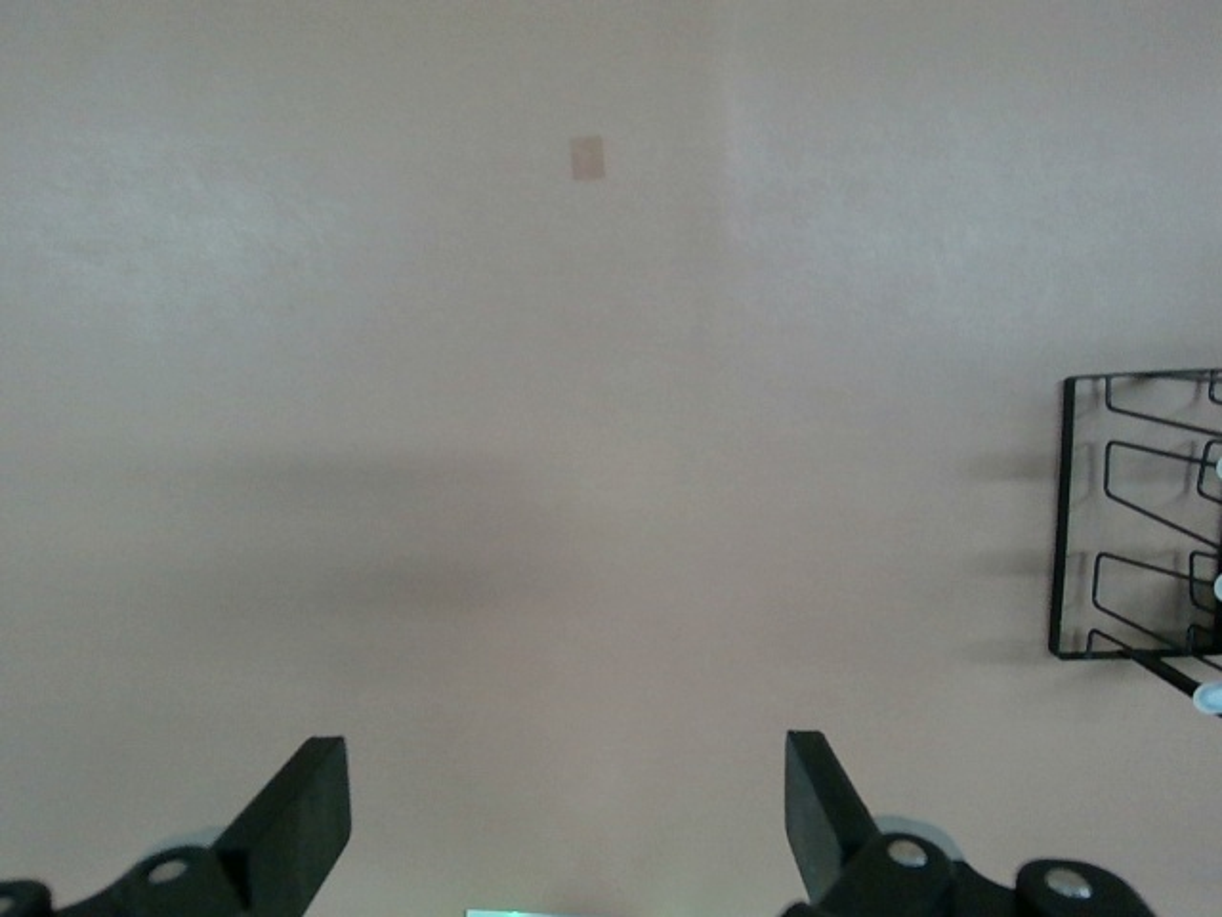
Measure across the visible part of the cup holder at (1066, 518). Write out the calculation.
True size: about 22.7 cm
Opposite edges: (1135, 373), (1135, 661)
Size in the image = 661 - 373 = 288 px
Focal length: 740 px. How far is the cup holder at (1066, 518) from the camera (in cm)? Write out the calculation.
Depth = focal length * true size / size in the image = 740 * 22.7 / 288 = 58.3 cm
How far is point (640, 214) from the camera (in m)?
0.544
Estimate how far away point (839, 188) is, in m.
0.536
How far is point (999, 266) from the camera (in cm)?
54.2
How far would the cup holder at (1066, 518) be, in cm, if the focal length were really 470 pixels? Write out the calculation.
Depth = focal length * true size / size in the image = 470 * 22.7 / 288 = 37.0 cm
